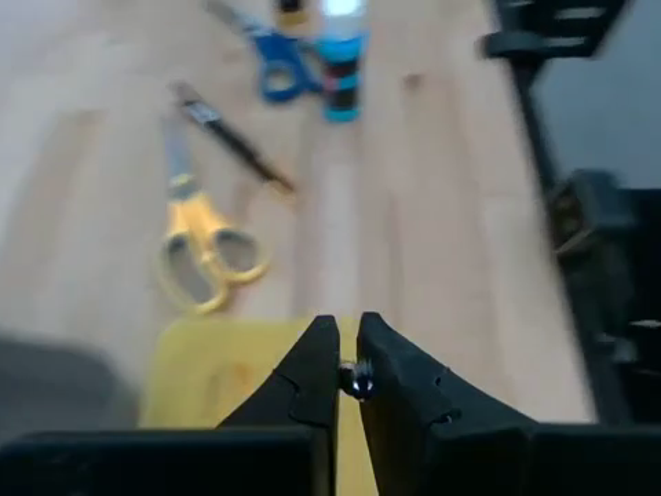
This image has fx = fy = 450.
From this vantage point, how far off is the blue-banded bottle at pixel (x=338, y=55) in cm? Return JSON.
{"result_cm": 32.6}

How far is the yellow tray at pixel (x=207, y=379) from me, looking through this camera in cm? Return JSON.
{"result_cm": 28.5}

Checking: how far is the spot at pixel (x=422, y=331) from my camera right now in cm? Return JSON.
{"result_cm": 30.1}

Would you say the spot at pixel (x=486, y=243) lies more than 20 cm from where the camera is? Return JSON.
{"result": true}

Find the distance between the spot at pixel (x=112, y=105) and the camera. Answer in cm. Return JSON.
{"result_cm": 40.1}

